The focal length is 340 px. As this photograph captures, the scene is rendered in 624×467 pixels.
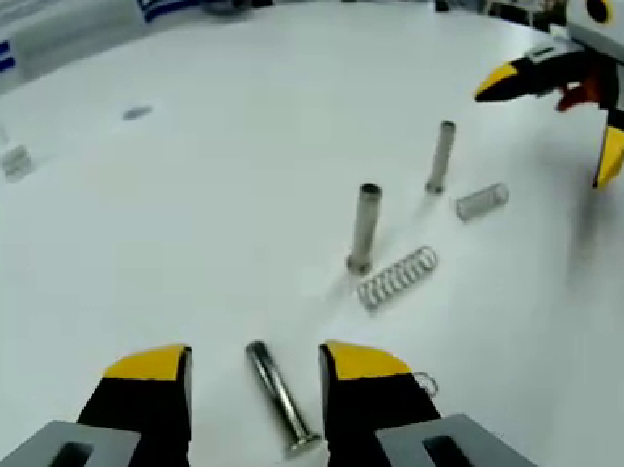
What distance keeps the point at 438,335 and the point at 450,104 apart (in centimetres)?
32.4

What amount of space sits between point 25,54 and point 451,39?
112.0 centimetres

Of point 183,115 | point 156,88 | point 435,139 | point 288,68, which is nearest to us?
point 435,139

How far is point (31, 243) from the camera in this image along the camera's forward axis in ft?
0.680

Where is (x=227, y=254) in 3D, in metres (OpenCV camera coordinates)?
(-0.054, 0.014, 0.215)

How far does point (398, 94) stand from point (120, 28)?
88.9 cm

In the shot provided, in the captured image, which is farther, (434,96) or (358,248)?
(434,96)

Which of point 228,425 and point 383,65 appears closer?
point 228,425

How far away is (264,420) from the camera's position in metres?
0.141

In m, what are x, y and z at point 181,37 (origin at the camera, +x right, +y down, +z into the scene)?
(-0.321, -0.499, 0.728)

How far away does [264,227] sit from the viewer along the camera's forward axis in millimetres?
233

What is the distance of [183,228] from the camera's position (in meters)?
0.229

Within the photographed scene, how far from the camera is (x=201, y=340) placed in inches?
6.69

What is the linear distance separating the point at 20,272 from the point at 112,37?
92.5 cm

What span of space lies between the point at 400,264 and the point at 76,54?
1005 mm

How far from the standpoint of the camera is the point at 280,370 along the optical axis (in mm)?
161

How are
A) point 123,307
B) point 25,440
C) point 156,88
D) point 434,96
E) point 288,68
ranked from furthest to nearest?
point 288,68
point 156,88
point 434,96
point 123,307
point 25,440

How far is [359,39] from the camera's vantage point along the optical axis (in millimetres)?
640

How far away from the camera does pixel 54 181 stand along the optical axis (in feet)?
0.874

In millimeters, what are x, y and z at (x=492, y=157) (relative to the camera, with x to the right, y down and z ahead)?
(183, -67, 304)

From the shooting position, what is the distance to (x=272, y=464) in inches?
4.97

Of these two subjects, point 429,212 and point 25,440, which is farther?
point 429,212

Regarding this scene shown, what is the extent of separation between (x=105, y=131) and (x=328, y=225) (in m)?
0.298
